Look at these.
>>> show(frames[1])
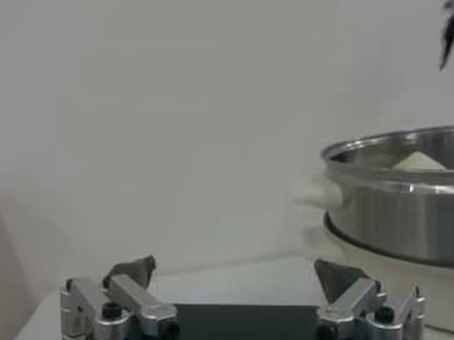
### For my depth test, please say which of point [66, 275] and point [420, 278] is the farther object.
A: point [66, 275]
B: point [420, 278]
A

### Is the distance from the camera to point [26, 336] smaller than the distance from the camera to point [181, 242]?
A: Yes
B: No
A

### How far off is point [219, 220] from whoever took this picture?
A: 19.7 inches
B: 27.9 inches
B

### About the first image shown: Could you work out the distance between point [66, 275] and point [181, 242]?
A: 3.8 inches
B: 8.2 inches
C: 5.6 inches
B

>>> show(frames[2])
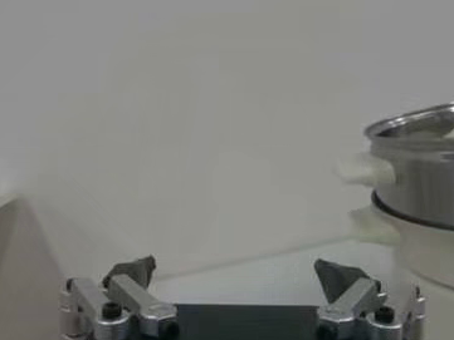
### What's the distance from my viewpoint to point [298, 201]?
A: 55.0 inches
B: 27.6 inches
B

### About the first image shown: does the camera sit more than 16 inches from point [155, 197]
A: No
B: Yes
B

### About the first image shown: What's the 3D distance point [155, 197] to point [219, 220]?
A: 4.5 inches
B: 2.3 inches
A

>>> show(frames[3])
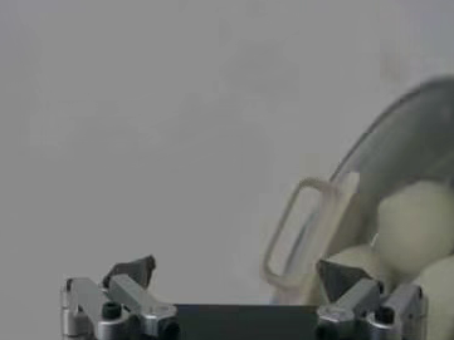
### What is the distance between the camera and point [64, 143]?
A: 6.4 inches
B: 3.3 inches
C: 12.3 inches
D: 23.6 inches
D

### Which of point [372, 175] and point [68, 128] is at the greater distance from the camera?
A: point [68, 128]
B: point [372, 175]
A

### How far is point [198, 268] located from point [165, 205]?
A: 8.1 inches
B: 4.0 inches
B

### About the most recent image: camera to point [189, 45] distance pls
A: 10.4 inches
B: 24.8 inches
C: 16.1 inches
B

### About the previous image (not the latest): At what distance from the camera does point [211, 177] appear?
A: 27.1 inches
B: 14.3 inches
A

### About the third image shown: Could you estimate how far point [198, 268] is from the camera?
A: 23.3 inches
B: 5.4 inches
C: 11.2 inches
A

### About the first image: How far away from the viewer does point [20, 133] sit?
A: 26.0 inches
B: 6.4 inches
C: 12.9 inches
A

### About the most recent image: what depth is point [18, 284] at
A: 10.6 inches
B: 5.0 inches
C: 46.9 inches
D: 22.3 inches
D

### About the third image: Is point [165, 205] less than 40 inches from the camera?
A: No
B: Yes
B

